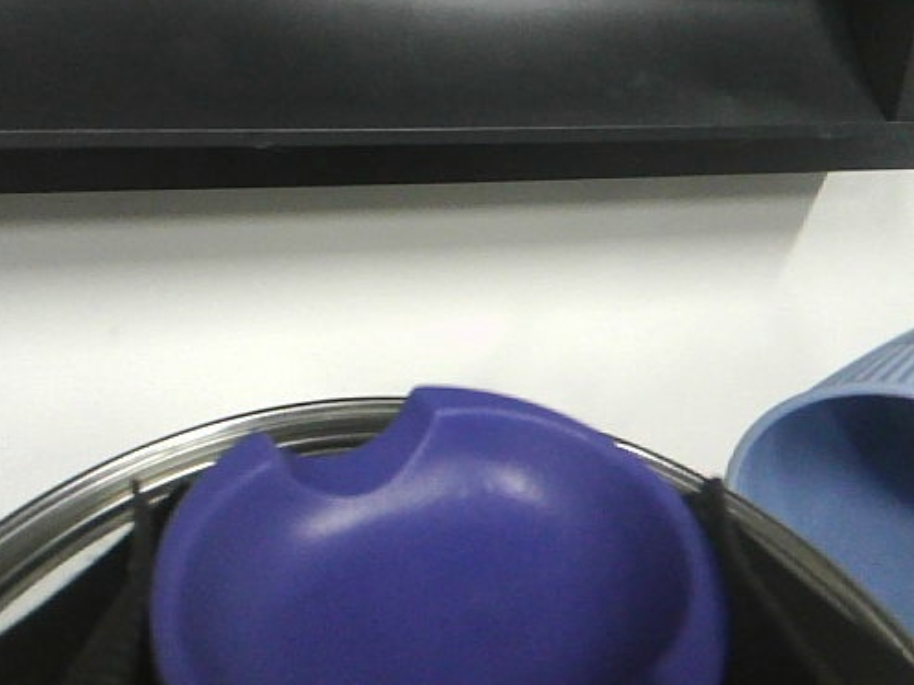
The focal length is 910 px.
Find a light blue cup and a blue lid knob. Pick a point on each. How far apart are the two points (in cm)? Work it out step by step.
Light blue cup: at (900, 464), depth ≈ 26.8 cm
Blue lid knob: at (474, 590), depth ≈ 9.5 cm
Offset across the image ≈ 13.1 cm
Depth offset = 26.8 − 9.5 = 17.3 cm
Straight-line distance = √(offset across the image² + depth offset²) = √(13.1² + 17.3²) = 21.7 cm
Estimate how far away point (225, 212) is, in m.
0.396
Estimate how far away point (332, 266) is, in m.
0.418
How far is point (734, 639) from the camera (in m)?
0.091
